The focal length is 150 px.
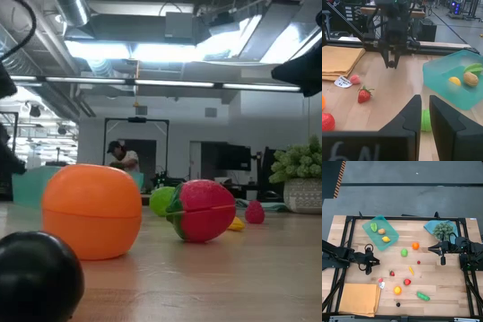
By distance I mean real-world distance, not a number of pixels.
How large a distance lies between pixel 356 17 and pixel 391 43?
1.717 meters

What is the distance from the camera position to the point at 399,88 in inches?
18.17

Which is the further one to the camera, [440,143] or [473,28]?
[473,28]

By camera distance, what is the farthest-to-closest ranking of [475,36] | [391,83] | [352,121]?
[475,36], [391,83], [352,121]

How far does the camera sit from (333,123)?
1.007ft

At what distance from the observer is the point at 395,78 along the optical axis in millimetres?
508

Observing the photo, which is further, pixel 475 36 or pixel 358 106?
pixel 475 36

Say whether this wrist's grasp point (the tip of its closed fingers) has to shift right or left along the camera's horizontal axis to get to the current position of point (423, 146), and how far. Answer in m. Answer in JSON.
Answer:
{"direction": "right", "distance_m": 0.025}

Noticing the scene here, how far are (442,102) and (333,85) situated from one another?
44.1cm

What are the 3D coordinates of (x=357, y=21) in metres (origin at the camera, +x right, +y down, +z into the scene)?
(-0.593, -0.774, 1.941)

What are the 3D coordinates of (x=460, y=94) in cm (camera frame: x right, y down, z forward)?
(15.2, 3.6, 37.2)

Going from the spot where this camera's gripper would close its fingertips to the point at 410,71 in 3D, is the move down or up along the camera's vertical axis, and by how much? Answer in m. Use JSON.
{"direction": "up", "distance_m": 0.051}

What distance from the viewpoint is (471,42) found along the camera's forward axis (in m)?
3.358

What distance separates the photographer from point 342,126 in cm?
33.2

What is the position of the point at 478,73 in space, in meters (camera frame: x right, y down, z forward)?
(0.286, -0.026, 0.524)

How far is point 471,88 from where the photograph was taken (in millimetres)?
475

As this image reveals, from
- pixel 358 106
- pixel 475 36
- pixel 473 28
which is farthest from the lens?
pixel 473 28

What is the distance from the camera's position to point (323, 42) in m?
0.671

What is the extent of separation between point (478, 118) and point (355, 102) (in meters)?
0.326

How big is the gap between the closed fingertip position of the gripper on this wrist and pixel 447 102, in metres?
0.330

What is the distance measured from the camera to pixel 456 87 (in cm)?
37.4

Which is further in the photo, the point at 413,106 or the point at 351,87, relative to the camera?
the point at 351,87

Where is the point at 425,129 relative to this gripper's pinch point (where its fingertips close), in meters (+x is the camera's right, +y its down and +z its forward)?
(0.032, 0.089, 0.203)

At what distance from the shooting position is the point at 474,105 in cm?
40.3

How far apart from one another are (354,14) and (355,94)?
1768mm

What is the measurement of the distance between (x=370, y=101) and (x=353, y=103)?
0.045 meters

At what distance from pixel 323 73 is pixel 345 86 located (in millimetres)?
93
